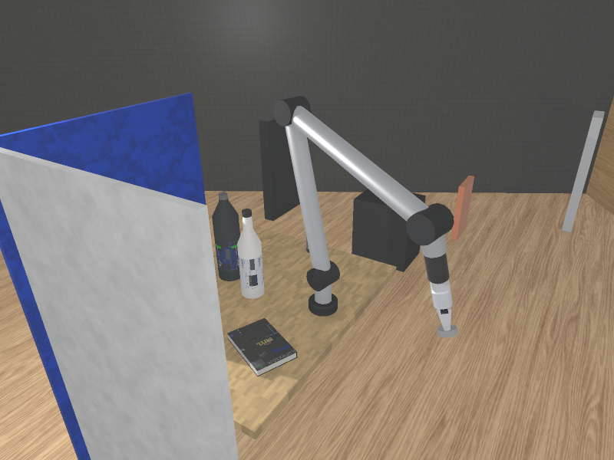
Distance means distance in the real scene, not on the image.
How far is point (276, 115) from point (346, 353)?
1739mm

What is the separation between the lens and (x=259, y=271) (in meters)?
1.457

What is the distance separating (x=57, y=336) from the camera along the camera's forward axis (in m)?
1.211

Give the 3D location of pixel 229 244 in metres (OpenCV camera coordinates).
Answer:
(-0.258, 0.050, 1.522)

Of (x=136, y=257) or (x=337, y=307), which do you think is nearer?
(x=136, y=257)

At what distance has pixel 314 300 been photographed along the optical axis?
1421 millimetres

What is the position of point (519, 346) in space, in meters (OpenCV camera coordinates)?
(1.233, 0.680, 2.640)

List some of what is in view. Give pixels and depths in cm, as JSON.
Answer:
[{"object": "book", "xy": [262, 346], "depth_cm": 125.5}, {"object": "bottle", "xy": [250, 259], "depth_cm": 142.4}]

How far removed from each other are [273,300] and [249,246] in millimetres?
205

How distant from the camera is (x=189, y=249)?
743 mm

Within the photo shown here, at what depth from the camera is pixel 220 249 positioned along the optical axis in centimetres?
153.2

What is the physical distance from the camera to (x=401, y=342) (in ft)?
8.817

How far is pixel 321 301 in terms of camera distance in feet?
4.586

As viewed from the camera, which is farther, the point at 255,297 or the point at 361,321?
the point at 361,321

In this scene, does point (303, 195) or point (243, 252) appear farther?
point (243, 252)

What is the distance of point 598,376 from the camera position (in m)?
2.426

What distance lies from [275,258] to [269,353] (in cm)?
53.9

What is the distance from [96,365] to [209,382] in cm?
43.8
